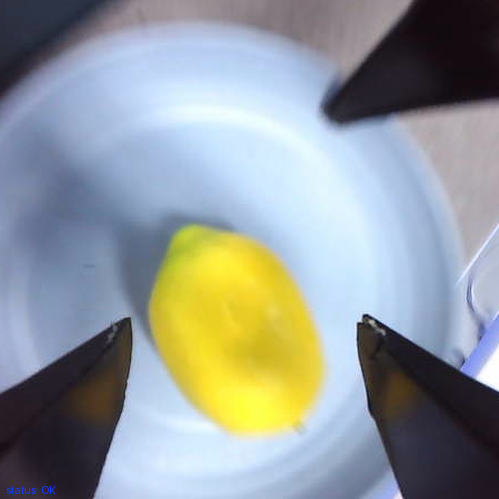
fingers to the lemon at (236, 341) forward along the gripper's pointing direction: 0.074 m.
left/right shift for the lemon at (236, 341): 0.005 m left.
